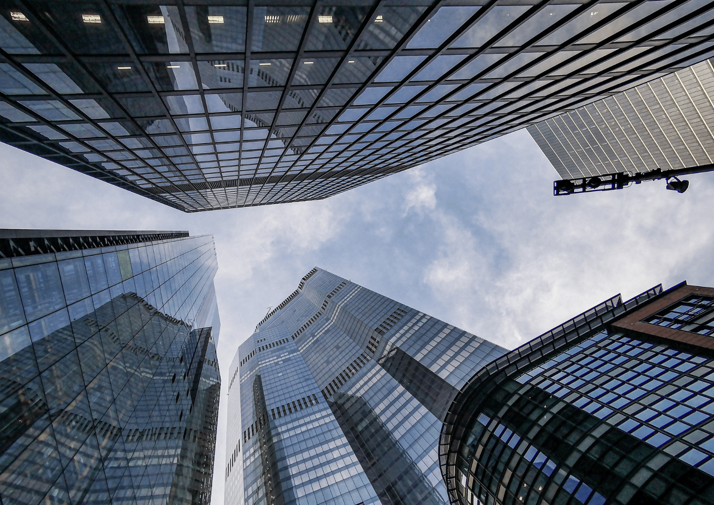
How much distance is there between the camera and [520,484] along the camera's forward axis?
2956 cm

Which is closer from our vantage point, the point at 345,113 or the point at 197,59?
the point at 197,59

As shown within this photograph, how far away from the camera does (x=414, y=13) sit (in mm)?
11061

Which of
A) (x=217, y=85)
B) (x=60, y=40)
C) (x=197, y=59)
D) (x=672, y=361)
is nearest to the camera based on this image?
(x=60, y=40)

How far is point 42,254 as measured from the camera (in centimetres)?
1229

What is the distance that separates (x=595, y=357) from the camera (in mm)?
38184

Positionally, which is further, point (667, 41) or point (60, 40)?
point (667, 41)

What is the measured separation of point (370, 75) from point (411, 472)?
225 feet

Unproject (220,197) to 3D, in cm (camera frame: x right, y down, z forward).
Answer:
(-1886, -738, 4812)

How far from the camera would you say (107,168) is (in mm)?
24552

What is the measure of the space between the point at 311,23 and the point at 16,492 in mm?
15618

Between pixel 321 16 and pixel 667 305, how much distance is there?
4835 centimetres

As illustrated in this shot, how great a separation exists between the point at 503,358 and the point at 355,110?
36020 millimetres

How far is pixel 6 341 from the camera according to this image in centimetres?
963

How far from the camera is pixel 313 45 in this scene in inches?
458

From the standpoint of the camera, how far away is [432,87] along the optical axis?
57.6 feet

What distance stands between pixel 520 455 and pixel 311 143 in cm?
3092

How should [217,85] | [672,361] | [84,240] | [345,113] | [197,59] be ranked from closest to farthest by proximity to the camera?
[197,59], [217,85], [84,240], [345,113], [672,361]

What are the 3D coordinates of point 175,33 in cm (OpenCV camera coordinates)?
(-498, -591, 970)

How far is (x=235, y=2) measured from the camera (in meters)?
8.85

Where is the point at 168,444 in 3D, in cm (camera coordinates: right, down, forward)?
(-1438, 1459, 2523)

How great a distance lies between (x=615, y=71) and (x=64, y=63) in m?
25.8
